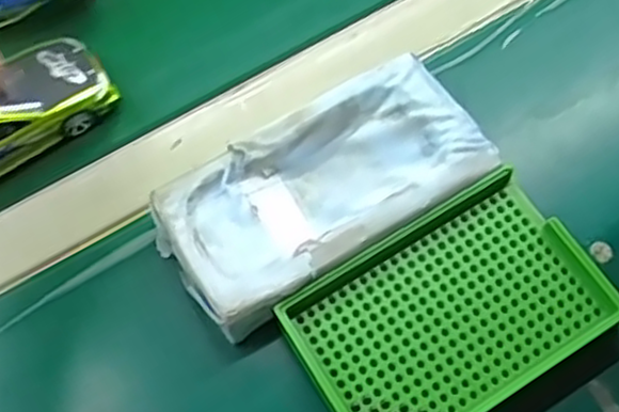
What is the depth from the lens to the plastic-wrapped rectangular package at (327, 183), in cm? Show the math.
Edges: (181, 280), (452, 97)
Actual size across the line of sight ~ 16.4 cm
Size in pixels = sqrt((452 - 181)**2 + (280 - 97)**2) = 327 px
Focal length ~ 780 px
Depth = focal length * actual size / size in pixels = 780 * 16.4 / 327 = 39.1 cm
